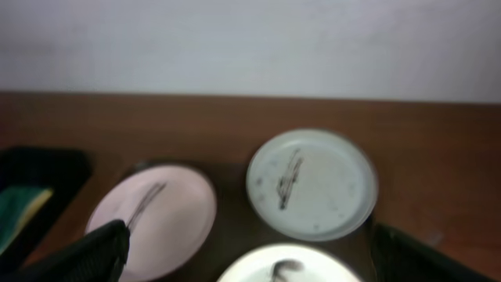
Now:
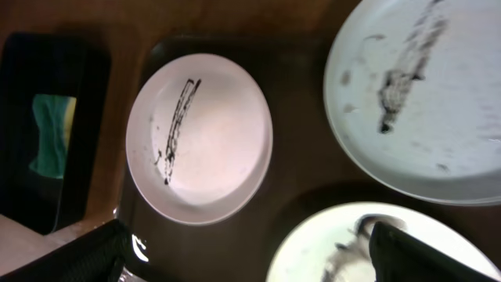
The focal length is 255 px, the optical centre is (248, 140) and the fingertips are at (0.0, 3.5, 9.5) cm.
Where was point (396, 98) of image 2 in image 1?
[286, 191]
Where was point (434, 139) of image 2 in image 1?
[308, 211]
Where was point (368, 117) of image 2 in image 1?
[273, 202]
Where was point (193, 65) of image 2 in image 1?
[164, 172]
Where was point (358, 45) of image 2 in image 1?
[264, 166]
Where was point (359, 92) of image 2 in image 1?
[266, 189]
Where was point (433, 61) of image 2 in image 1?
[300, 174]
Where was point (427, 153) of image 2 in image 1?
[307, 219]
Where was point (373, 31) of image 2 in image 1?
[270, 160]
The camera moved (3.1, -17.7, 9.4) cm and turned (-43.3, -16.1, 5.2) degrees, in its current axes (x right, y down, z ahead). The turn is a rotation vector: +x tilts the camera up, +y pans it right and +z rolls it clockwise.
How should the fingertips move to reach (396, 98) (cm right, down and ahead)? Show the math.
Match in image 1: (286, 191)
Lens distortion: small
With the camera's turn undone = (286, 191) rotated by (43.3, 16.1, -5.2) degrees = (378, -36)
Parallax in y = -36 - 98 = -134 px
Pixels from centre = -36 - 140 = -176 px
Depth = (focal length * move down - pixels from centre * move ahead) / parallax = (255 * (-17.7) - (-176) * 9.4) / (-134) = (-4513.5 - (-1654.4)) / (-134) = -2859.1 / (-134) = 21.3 cm
Right of the camera = (x - centre x) * depth / focal length = (396 - 248) * 21.3 / 255 = 12.4 cm
Down from the camera = (y - centre y) * depth / focal length = (98 - 140) * 21.3 / 255 = -3.5 cm
From the fingertips = (right, down, depth) - fingertips = (12.4, -3.5, 21.3) - (0.0, 3.5, 9.5) = (12.4, -7.0, 11.8) cm
Is that point where the fingertips would close? no
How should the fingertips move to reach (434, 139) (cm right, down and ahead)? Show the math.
Match in image 1: (308, 211)
Lens distortion: small
With the camera's turn undone = (308, 211) rotated by (43.3, 16.1, -5.2) degrees = (404, -11)
Parallax in y = -11 - 139 = -150 px
Pixels from centre = -11 - 140 = -151 px
Depth = (focal length * move down - pixels from centre * move ahead) / parallax = (255 * (-17.7) - (-151) * 9.4) / (-150) = (-4513.5 - (-1419.4)) / (-150) = -3094.1 / (-150) = 20.6 cm
Right of the camera ≈ 15.2 cm
Down from the camera ≈ -0.1 cm
From the fingertips = (right, down, depth) - fingertips = (15.2, -0.1, 20.6) - (0.0, 3.5, 9.5) = (15.2, -3.6, 11.1) cm
Is that point where the fingertips would close? no
